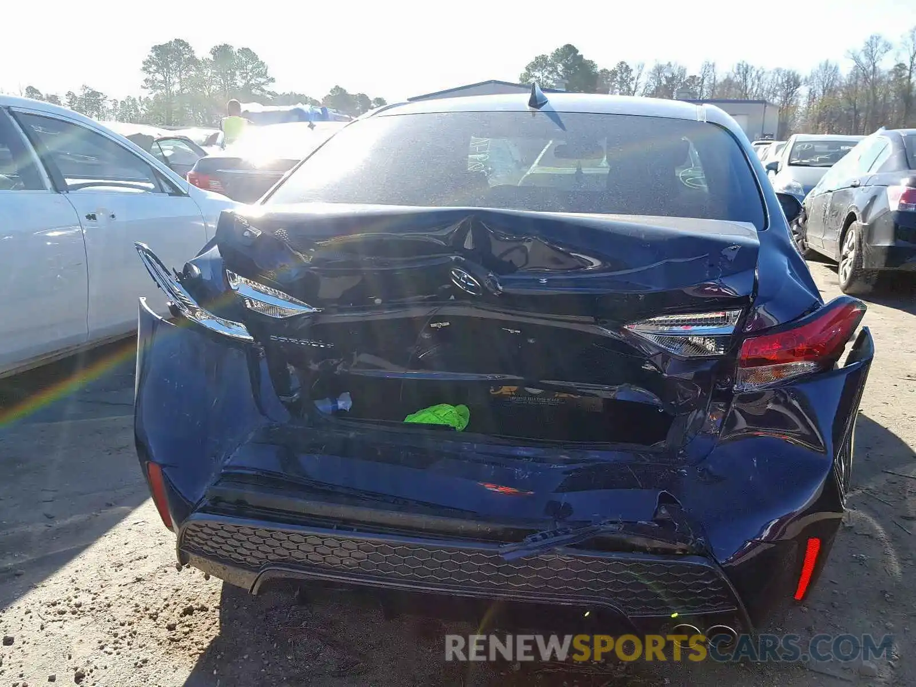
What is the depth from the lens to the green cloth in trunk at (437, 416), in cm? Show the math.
Edges: (407, 415), (468, 424)
Real size across the line of sight: about 16.8 cm
Size in the image = sqrt((468 - 407)^2 + (424 - 415)^2) = 62 px
Focal length: about 720 px
Distance from the camera = focal length * real size / size in the image = 720 * 16.8 / 62 = 195.1 cm
